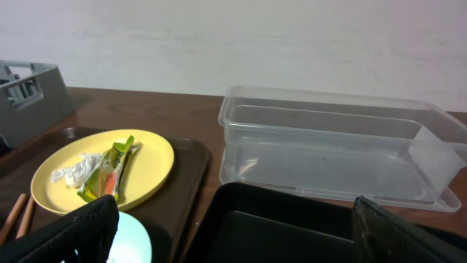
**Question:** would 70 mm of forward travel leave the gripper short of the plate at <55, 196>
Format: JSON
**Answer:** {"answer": true}

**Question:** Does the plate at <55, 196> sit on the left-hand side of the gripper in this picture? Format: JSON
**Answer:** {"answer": true}

